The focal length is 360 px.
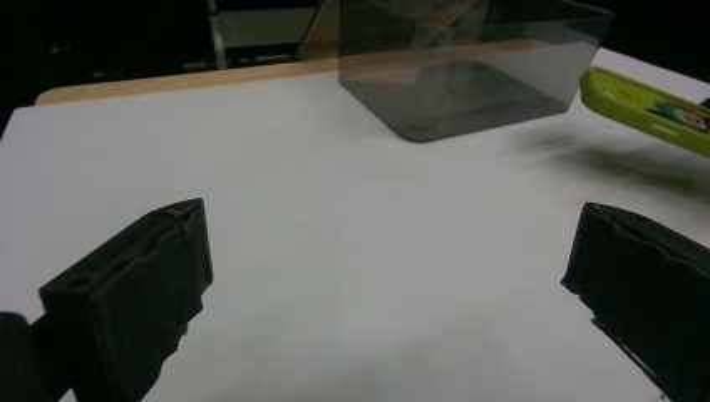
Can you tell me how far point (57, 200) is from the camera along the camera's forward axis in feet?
0.79

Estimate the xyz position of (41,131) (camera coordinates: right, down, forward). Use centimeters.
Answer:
(-26.3, -5.8, 30.2)

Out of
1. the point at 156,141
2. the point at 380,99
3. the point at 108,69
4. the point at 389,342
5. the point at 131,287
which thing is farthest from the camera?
the point at 108,69

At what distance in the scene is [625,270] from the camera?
0.241ft

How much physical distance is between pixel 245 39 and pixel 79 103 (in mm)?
1403

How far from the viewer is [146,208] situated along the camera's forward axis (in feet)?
0.78

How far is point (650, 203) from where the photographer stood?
279mm

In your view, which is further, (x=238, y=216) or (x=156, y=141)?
(x=156, y=141)

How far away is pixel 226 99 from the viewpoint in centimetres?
37.1

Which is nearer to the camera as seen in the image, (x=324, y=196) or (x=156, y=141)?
(x=324, y=196)

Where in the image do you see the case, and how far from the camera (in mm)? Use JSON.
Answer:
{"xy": [645, 101], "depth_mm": 276}

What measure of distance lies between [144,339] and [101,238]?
0.19 meters

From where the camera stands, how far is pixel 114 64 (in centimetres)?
152.5

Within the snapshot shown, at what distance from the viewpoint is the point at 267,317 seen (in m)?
0.18

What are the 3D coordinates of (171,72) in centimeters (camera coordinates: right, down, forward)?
(-75.9, -53.4, 150.4)

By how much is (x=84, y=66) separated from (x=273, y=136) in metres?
1.72

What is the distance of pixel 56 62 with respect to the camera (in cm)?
125.5

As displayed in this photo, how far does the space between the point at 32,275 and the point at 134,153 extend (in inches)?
4.81
